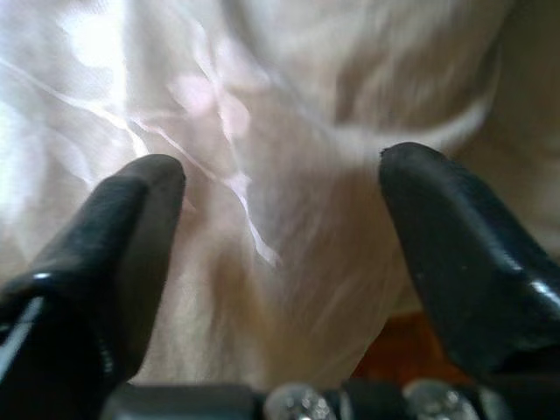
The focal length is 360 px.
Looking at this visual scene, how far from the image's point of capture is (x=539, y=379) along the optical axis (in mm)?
50

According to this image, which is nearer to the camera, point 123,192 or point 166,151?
point 123,192

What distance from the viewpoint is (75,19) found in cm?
13.2

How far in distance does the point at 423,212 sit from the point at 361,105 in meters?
0.06

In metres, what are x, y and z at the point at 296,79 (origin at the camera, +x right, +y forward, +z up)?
(0.007, 0.123, 0.044)

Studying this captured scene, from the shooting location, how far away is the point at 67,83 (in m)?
0.13

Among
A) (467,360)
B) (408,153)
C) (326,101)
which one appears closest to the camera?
(467,360)

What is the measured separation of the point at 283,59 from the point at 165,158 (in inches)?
2.29

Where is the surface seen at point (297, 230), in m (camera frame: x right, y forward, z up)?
(0.008, 0.129, -0.009)

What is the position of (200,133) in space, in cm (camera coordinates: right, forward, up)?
(-2.8, 13.0, 2.7)

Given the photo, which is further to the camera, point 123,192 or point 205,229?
point 205,229

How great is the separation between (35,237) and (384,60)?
135 millimetres

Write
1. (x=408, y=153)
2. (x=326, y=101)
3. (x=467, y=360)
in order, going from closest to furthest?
(x=467, y=360) < (x=408, y=153) < (x=326, y=101)

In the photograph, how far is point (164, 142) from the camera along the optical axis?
131 millimetres

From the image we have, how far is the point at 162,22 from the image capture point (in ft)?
0.42

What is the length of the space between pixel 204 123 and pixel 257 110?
0.071ft

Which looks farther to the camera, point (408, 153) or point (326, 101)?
point (326, 101)

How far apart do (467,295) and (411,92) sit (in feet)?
0.29

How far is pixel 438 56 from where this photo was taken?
0.13m

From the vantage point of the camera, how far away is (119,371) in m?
0.06

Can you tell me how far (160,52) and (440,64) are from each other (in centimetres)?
10.6

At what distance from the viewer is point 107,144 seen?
12.9 centimetres

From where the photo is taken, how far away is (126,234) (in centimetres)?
6.1
